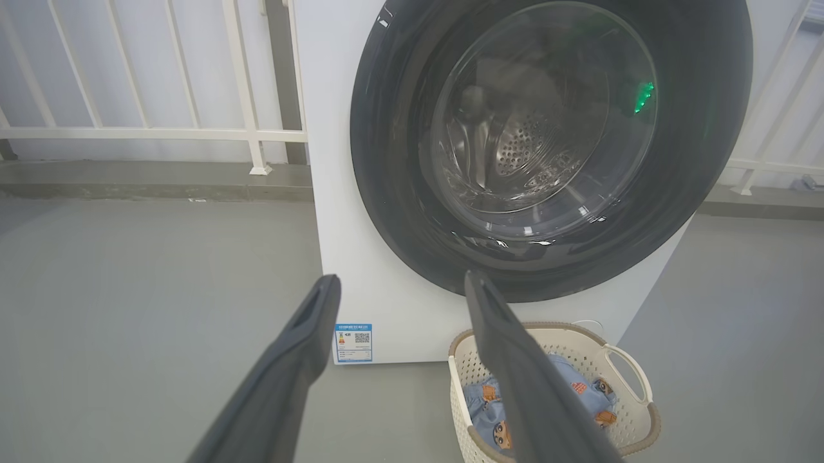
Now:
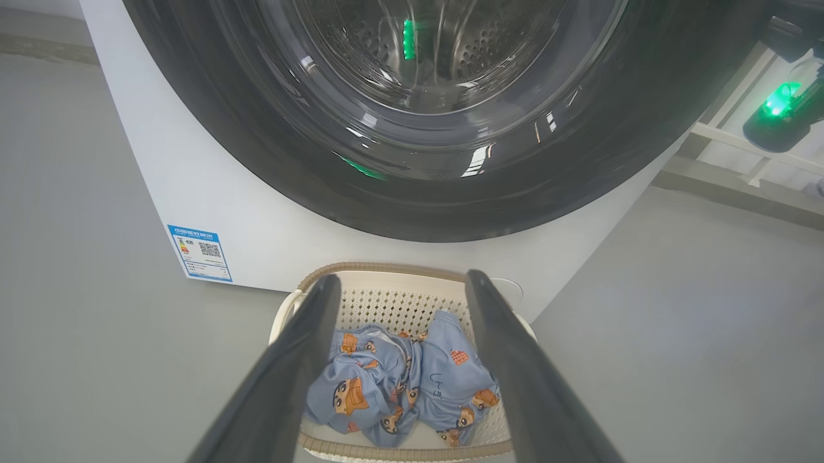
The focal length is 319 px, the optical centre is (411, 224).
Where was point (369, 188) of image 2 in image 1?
[499, 271]
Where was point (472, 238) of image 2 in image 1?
[572, 293]
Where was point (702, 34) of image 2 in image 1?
[702, 148]
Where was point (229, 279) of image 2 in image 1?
[370, 359]
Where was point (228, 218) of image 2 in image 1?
[383, 310]
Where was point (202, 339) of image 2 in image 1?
[364, 414]
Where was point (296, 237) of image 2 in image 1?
[432, 315]
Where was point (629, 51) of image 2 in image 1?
[658, 161]
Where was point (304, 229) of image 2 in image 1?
[439, 308]
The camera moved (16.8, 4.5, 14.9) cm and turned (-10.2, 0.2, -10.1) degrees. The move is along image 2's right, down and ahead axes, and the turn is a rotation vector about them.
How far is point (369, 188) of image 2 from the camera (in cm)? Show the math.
In image 1: (499, 271)
Lens distortion: small
With the camera's turn undone = (499, 271) rotated by (10.2, -0.2, 10.1) degrees = (492, 228)
Disparity in x = 492 - 369 = 123 px
Pixels from centre = 492 - 411 = 81 px
Depth = (focal length * move right - pixels from centre * move ahead) / disparity = (319 * 16.8 - 81 * 14.9) / 123 = (5359.2 - 1206.9) / 123 = 4152.3 / 123 = 33.8 cm
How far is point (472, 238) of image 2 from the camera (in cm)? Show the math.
In image 1: (572, 293)
Lens distortion: small
With the camera's turn undone = (572, 293) rotated by (10.2, -0.2, 10.1) degrees = (557, 261)
Disparity in x = 557 - 472 = 85 px
Pixels from centre = 557 - 411 = 146 px
Depth = (focal length * move right - pixels from centre * move ahead) / disparity = (319 * 16.8 - 146 * 14.9) / 85 = (5359.2 - 2175.4) / 85 = 3183.8 / 85 = 37.5 cm
